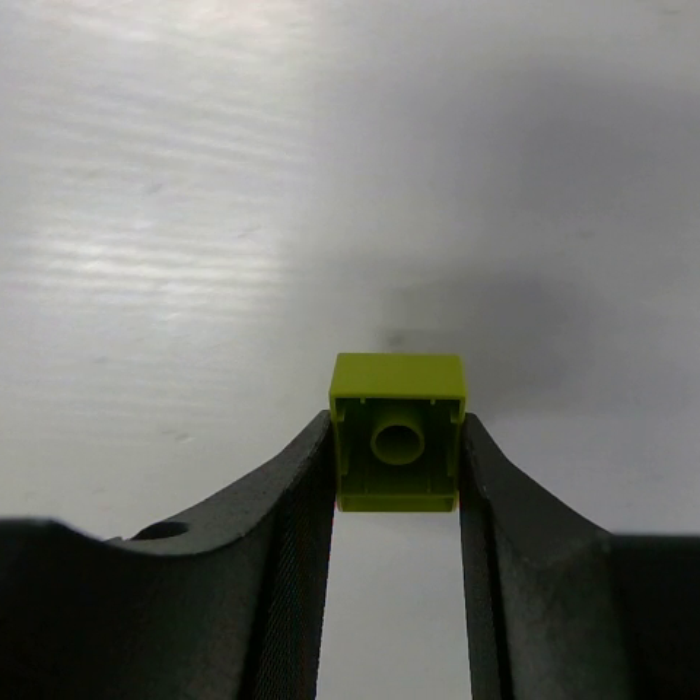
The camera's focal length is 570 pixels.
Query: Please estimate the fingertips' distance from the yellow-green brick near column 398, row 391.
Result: Distance is 2.2cm.
